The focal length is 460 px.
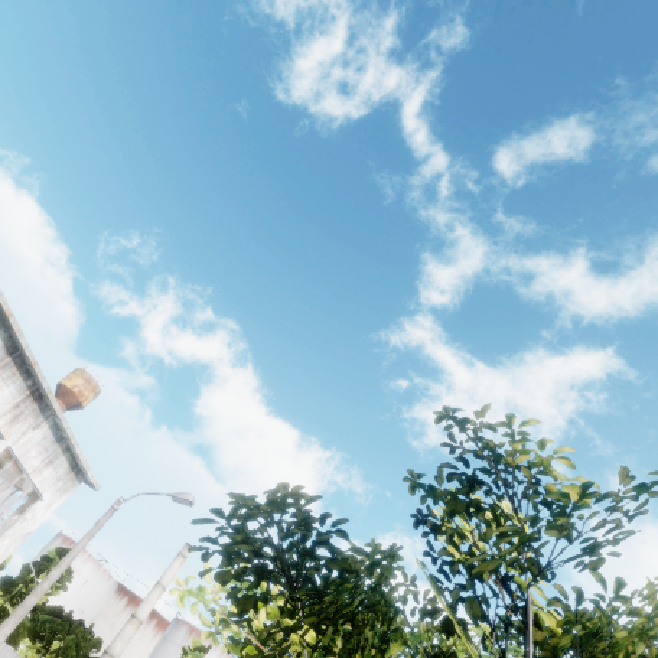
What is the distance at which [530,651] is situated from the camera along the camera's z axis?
362 cm

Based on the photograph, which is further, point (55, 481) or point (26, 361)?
point (55, 481)

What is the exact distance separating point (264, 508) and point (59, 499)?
20726 millimetres

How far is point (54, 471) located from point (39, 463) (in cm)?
99

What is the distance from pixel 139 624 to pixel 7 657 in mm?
32211

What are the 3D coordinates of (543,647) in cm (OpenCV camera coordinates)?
(251, 381, 601)

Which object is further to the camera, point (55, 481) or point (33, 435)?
point (55, 481)

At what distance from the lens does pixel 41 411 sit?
17248 mm

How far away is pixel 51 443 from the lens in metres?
18.2

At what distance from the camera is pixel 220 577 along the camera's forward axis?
391 cm

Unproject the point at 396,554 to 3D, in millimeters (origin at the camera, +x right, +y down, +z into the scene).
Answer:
(487, 1734, 3705)

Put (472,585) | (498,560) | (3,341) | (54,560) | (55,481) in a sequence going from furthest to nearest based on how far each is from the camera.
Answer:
(54,560), (55,481), (3,341), (472,585), (498,560)

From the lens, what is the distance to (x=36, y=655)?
35.8 metres

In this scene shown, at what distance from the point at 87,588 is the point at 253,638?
80.0 metres

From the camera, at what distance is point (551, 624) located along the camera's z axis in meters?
4.84

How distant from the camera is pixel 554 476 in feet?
13.5

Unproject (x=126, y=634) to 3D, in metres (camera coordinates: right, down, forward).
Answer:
(-26.94, 40.00, 59.45)

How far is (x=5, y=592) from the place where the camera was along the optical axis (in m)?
36.6

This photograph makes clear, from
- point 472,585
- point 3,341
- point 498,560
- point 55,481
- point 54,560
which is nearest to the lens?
point 498,560

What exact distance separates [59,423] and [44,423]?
616 mm

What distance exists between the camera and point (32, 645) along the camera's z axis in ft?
113

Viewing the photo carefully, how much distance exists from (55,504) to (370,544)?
18.5 m
